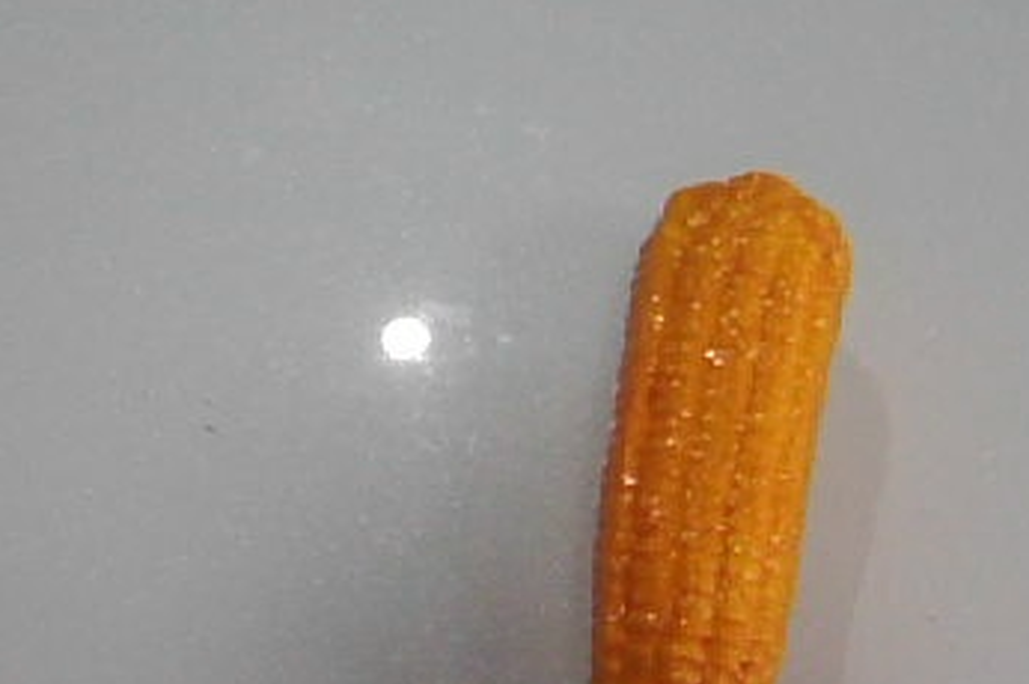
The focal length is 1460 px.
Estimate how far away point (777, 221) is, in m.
0.31
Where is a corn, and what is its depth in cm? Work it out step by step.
Position in the image: (739, 289)
Opposite edges: (604, 473), (803, 508)
Apparent span = √((803 − 604)² + (508 − 473)²) = 202 px
True span ≈ 4.0 cm
Distance from the camera = focal length × true span ÷ apparent span = 1460 × 4.0 ÷ 202 = 28.9 cm
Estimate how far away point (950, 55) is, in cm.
37.2
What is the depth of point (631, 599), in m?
0.28
